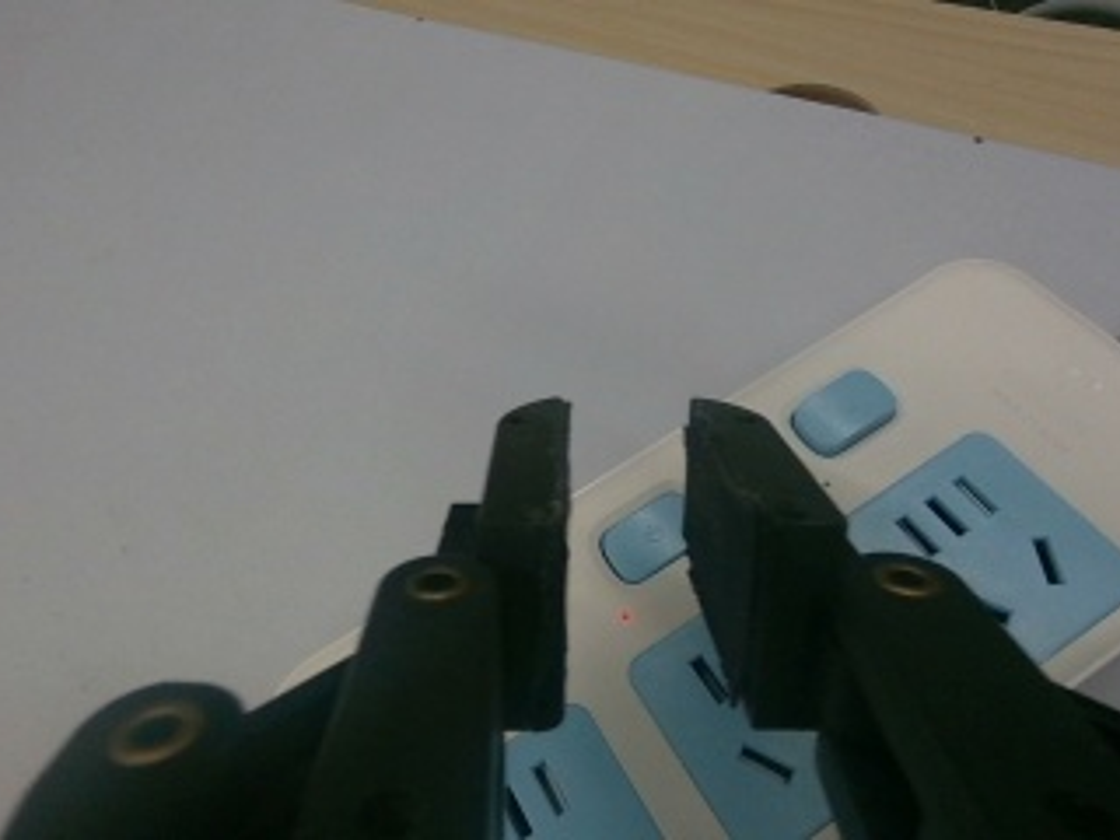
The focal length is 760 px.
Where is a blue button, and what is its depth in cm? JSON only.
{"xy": [845, 411], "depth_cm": 13.8}
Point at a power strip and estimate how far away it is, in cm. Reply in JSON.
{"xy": [1016, 460], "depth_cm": 13.0}
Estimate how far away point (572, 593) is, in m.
0.130
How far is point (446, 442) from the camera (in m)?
0.187
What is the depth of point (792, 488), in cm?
8.1
